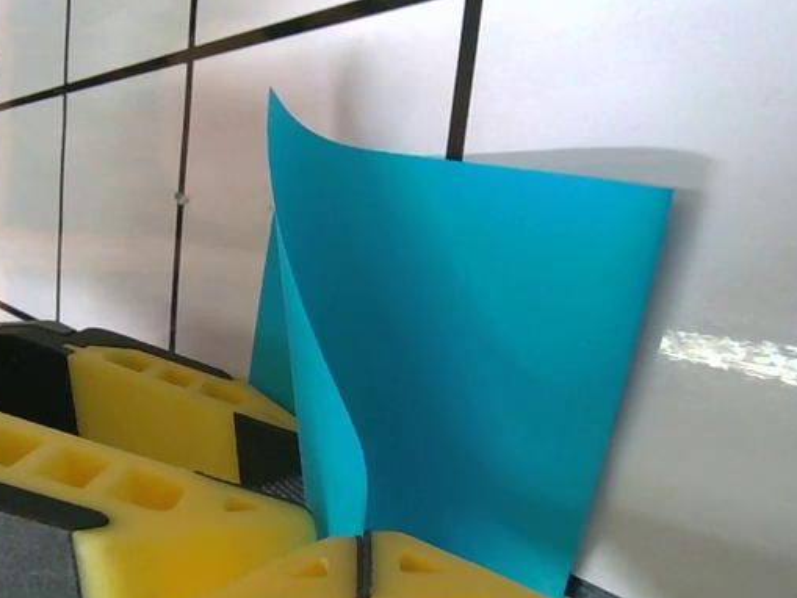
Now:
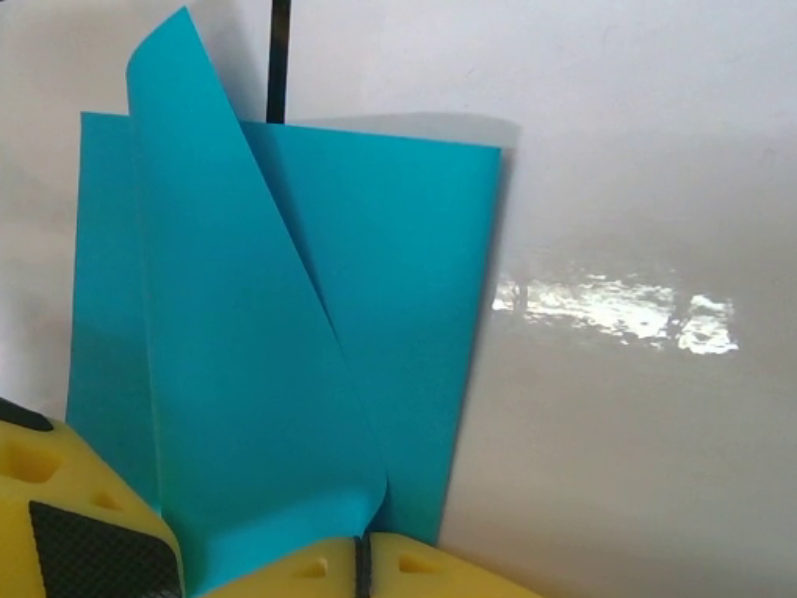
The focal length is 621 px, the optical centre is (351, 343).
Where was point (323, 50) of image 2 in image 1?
[502, 102]
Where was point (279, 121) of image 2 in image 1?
[457, 156]
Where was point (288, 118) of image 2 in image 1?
[467, 152]
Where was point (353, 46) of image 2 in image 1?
[530, 99]
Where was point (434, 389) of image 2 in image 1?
[589, 395]
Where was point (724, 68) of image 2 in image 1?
out of view
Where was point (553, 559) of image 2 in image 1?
[695, 554]
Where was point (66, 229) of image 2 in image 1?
[253, 245]
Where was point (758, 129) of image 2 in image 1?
out of view
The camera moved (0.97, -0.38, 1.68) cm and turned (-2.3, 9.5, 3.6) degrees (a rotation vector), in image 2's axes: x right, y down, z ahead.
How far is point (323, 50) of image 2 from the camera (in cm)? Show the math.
Match in image 1: (502, 102)
Lens distortion: small
Without the rotation = (502, 102) rotated by (2.3, -9.5, -3.6) degrees = (382, 73)
Parallax in x = 382 - 323 = 59 px
Pixels from centre = 382 - 351 = 31 px
Depth = (focal length * move right - pixels from centre * move ahead) / parallax = (621 * 0.97 - 31 * 1.68) / 59 = (602.37 - 52.08) / 59 = 550.29 / 59 = 9.3 cm
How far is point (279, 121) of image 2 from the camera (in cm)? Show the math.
Match in image 1: (457, 156)
Lens distortion: small
Without the rotation = (457, 156) rotated by (2.3, -9.5, -3.6) degrees = (341, 128)
Parallax in x = 341 - 279 = 62 px
Pixels from centre = 341 - 351 = -10 px
Depth = (focal length * move right - pixels from centre * move ahead) / parallax = (621 * 0.97 - (-10) * 1.68) / 62 = (602.37 - (-16.8)) / 62 = 619.17 / 62 = 10.0 cm
